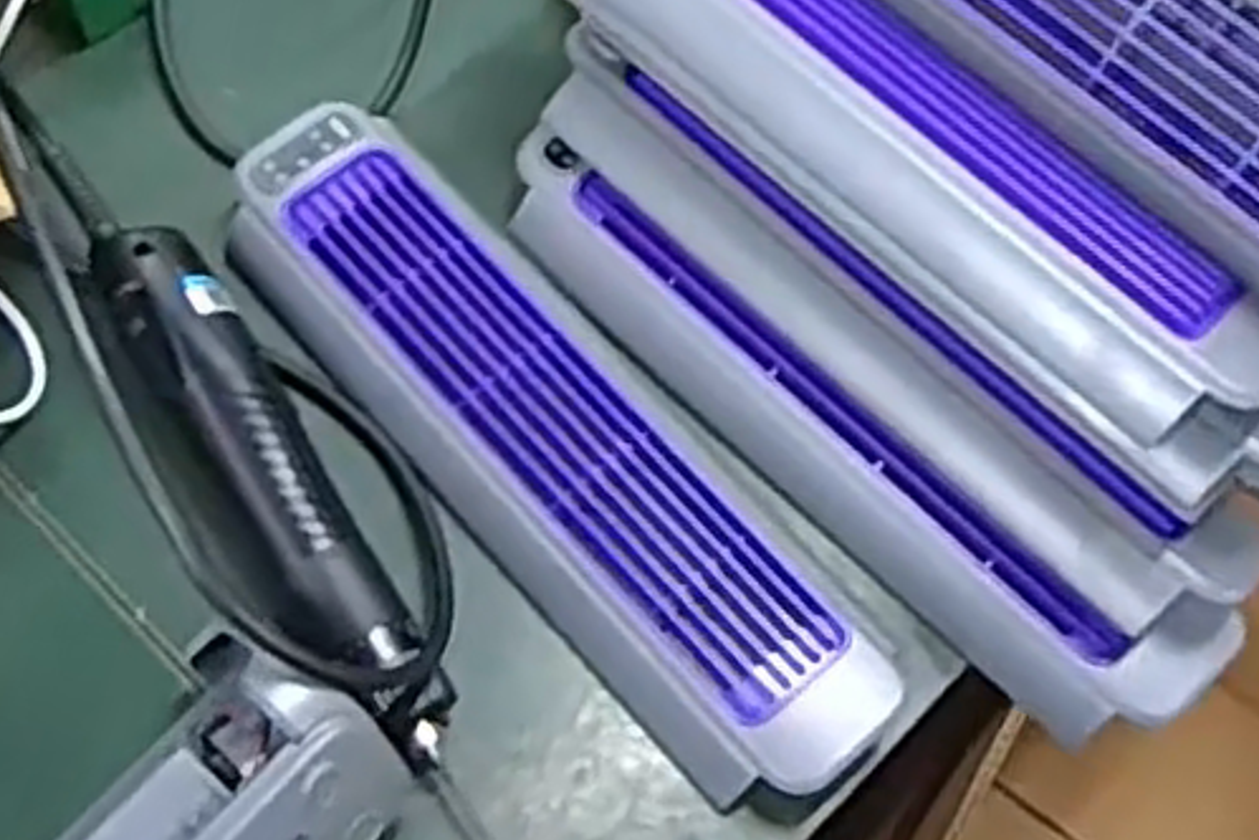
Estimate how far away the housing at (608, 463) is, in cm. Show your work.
Endpoints: (271, 135), (843, 778)
Real size ≈ 30.1 cm
Size in the image = √((843 - 271)² + (778 - 135)²) = 861 px
Focal length ≈ 1620 px
Distance from the camera = focal length × real size / size in the image = 1620 × 30.1 / 861 = 56.6 cm
